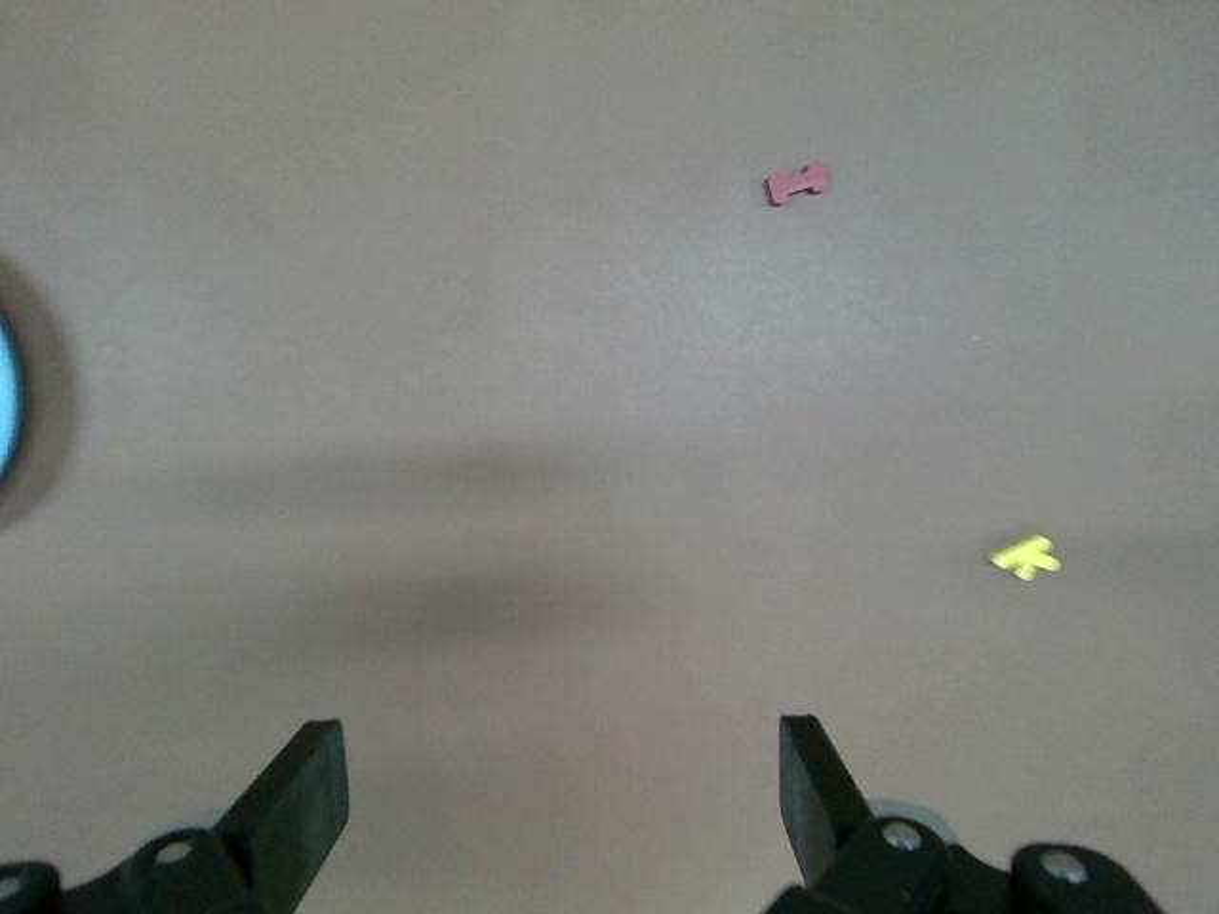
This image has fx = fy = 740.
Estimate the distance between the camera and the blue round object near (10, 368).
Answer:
423 millimeters.
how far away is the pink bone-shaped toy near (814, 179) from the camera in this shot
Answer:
Close to 410 millimeters.
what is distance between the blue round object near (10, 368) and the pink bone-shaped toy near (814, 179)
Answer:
Somewhere around 473 millimeters.
